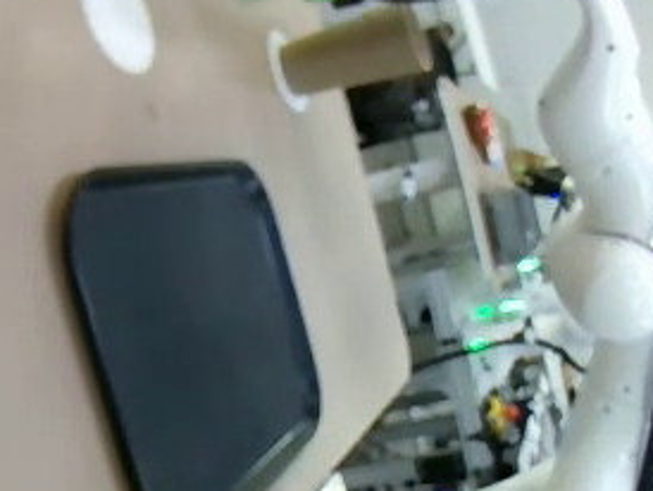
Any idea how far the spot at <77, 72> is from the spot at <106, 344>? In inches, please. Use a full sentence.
The spot at <77, 72> and the spot at <106, 344> are 7.5 in apart.
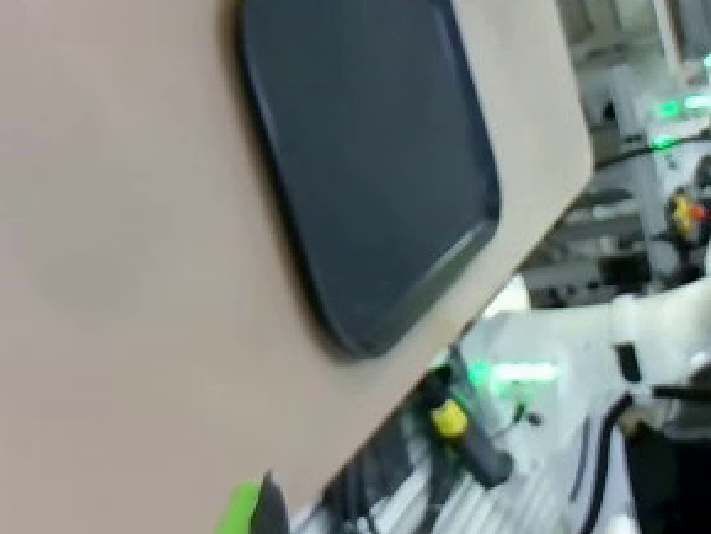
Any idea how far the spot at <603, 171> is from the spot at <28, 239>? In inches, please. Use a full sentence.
The spot at <603, 171> and the spot at <28, 239> are 90.1 in apart.
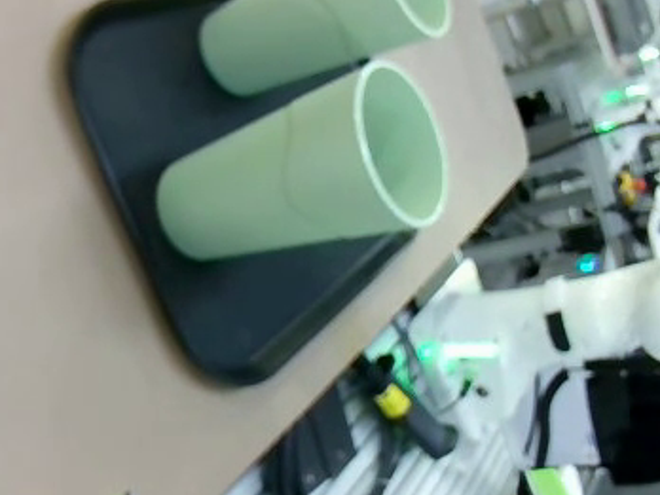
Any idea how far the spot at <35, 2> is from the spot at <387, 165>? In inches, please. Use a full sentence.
The spot at <35, 2> and the spot at <387, 165> are 9.0 in apart.
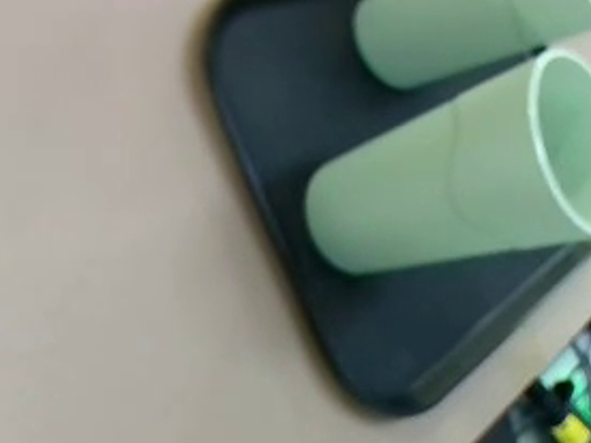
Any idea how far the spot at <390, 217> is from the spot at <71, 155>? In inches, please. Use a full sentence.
The spot at <390, 217> and the spot at <71, 155> are 6.1 in apart.
